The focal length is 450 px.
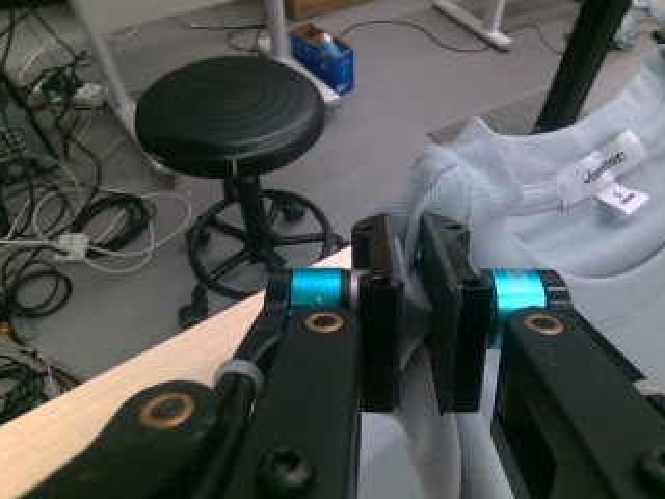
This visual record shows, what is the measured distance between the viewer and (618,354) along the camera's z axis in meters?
0.067

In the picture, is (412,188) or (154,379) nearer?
(412,188)

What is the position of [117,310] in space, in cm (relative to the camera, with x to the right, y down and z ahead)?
(-50.5, 14.5, 109.8)

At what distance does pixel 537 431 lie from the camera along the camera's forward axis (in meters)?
0.071

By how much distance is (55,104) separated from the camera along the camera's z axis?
61.41 inches

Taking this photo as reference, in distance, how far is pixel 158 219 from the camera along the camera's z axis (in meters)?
1.278

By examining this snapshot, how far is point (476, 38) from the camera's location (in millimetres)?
2008

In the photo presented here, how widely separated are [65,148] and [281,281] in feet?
5.317

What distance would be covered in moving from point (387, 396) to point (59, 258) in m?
1.306

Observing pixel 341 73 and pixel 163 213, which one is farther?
pixel 341 73

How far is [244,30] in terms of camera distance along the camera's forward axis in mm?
1959

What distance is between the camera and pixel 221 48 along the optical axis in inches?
72.92

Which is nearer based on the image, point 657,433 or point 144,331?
point 657,433

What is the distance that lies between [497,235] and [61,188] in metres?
1.459

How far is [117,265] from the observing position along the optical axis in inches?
46.42

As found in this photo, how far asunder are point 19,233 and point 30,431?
3.780 feet

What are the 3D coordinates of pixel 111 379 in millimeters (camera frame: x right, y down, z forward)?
(-141, 83, 298)

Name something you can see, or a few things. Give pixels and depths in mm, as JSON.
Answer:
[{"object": "neck label", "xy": [599, 171], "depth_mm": 177}]
